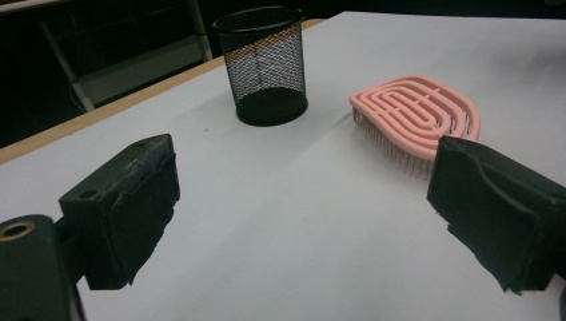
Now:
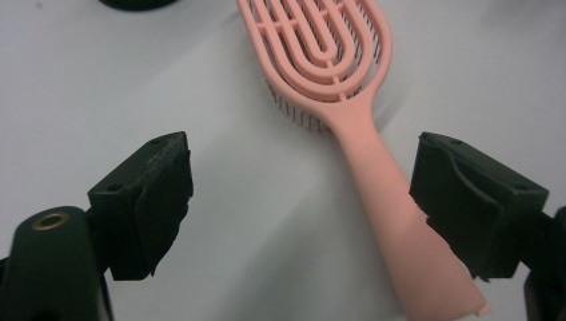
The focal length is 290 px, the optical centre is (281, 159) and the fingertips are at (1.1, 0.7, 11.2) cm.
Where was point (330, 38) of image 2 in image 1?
[428, 114]
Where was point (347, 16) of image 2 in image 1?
[434, 102]
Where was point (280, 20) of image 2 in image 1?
[388, 109]
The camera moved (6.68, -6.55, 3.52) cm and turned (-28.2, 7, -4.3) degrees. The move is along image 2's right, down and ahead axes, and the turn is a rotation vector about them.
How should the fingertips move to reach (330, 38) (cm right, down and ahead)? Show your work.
Same point in image 1: (428, 114)
Lens distortion: small
Corrected for the turn = (428, 114) rotated by (28.2, -7, 4.3) degrees = (421, -38)
Parallax in x = 421 - 330 = 91 px
Pixels from centre = 421 - 281 = 140 px
Depth = (focal length * move right - pixels from centre * move ahead) / parallax = (290 * 6.68 - 140 * 3.52) / 91 = (1937.2 - 492.8) / 91 = 1444.4 / 91 = 15.9 cm
Right of the camera = (x - centre x) * depth / focal length = (330 - 281) * 15.9 / 290 = 2.7 cm
Down from the camera = (y - centre y) * depth / focal length = (38 - 159) * 15.9 / 290 = -6.6 cm
Offset = (right, down, depth) - fingertips = (2.7, -6.6, 15.9) - (1.1, 0.7, 11.2) = (1.6, -7.3, 4.7) cm
Between the fingers? no
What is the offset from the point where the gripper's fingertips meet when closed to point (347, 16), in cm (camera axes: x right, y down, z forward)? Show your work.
Same point in image 1: (434, 102)
Lens distortion: small
Corrected for the turn = (434, 102) rotated by (28.2, -7, 4.3) degrees = (432, -54)
Parallax in x = 432 - 347 = 85 px
Pixels from centre = 432 - 281 = 151 px
Depth = (focal length * move right - pixels from centre * move ahead) / parallax = (290 * 6.68 - 151 * 3.52) / 85 = (1937.2 - 531.52) / 85 = 1405.68 / 85 = 16.5 cm
Right of the camera = (x - centre x) * depth / focal length = (347 - 281) * 16.5 / 290 = 3.8 cm
Down from the camera = (y - centre y) * depth / focal length = (16 - 159) * 16.5 / 290 = -8.1 cm
Offset = (right, down, depth) - fingertips = (3.8, -8.1, 16.5) - (1.1, 0.7, 11.2) = (2.7, -8.8, 5.3) cm
Between the fingers? no
